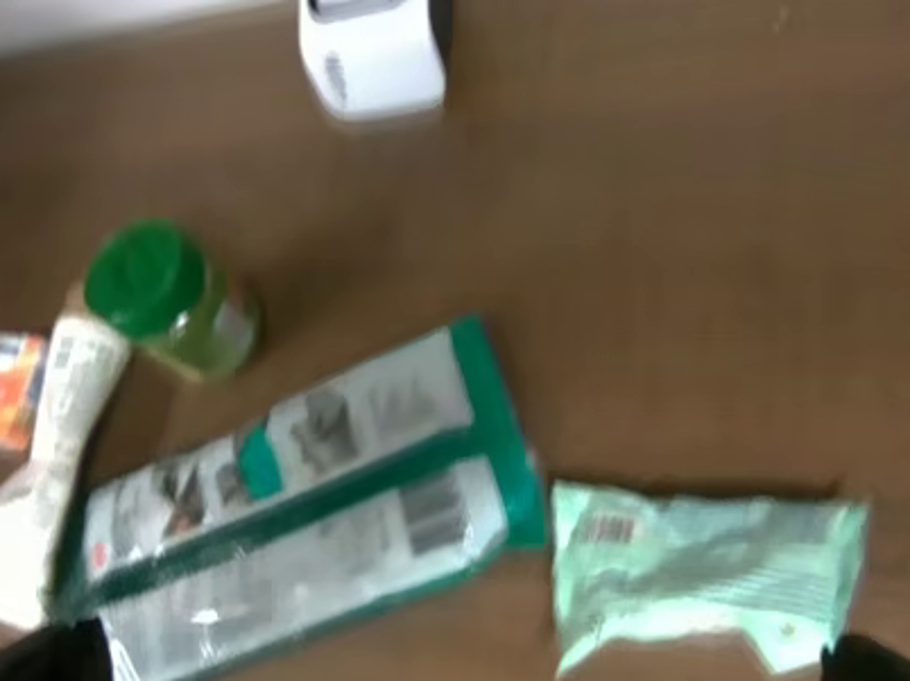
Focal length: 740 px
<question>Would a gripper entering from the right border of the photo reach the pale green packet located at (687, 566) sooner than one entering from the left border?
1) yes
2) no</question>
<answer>1</answer>
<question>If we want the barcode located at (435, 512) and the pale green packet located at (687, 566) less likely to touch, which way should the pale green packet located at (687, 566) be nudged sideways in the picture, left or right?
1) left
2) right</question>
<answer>2</answer>
